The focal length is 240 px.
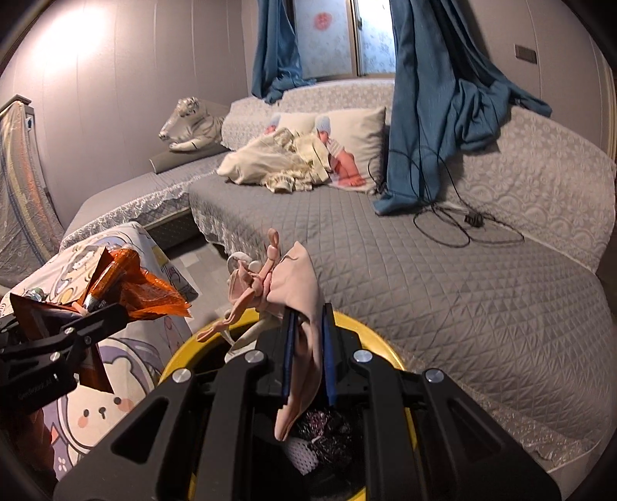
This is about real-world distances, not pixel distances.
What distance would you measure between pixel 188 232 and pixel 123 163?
1.15 metres

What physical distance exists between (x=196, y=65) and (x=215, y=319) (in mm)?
2313

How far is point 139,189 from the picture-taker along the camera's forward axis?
1.28 metres

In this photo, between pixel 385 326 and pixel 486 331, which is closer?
pixel 486 331

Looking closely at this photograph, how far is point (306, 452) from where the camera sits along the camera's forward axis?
0.29m

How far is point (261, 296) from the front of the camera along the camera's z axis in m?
0.13

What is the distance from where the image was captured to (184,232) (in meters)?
1.37

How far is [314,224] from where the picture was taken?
68.7cm

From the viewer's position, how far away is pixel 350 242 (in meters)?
0.59

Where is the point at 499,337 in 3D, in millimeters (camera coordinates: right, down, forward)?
(352, 160, 309)

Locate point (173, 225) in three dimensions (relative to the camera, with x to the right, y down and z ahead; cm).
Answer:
(-83.5, -15.6, 129.1)

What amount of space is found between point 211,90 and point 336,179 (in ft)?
6.31

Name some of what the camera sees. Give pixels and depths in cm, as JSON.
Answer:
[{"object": "grey sofa", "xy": [424, 278], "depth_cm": 46.1}, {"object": "pink mask", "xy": [301, 285], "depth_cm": 11.6}]

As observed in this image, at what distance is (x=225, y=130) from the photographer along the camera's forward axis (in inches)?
74.38

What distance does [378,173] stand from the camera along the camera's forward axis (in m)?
0.88

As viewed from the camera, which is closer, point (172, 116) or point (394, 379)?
point (394, 379)

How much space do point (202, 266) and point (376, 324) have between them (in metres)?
1.10

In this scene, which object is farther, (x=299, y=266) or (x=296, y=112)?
(x=296, y=112)
